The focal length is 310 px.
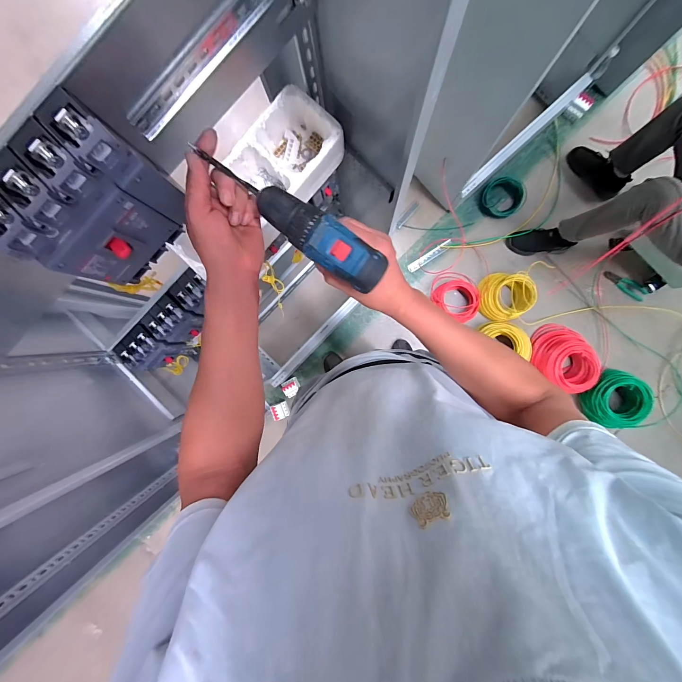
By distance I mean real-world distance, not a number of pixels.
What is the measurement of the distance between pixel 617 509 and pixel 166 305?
70.2cm

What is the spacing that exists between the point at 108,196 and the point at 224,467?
30.5 centimetres

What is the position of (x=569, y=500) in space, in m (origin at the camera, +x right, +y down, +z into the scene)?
(0.159, 0.111, 0.217)

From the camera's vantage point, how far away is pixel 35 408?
513 mm

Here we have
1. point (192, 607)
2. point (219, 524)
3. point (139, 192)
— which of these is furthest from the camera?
point (139, 192)

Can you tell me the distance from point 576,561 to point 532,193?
5.290ft

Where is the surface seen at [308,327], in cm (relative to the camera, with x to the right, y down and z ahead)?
(-15.8, -6.4, 153.0)

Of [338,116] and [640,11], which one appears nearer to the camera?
[338,116]

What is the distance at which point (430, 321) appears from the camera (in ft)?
1.369

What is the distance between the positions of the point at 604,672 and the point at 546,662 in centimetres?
2.5

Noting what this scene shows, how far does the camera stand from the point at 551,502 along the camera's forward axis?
0.712ft

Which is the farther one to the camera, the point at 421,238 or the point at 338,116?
the point at 421,238

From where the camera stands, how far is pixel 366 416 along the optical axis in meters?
0.343

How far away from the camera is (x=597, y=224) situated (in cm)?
114.0

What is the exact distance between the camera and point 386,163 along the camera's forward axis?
62.8cm

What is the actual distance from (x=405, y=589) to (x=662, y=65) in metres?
2.236

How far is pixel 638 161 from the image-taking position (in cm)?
119.9

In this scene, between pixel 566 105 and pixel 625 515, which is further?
pixel 566 105

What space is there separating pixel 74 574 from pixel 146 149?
1.908 ft

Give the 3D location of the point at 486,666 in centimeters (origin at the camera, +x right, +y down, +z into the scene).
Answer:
(6.8, 15.3, 14.7)

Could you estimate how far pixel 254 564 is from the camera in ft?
0.696

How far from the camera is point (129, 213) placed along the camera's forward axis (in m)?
0.327

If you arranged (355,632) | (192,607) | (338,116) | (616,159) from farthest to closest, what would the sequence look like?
(616,159) > (338,116) > (192,607) > (355,632)
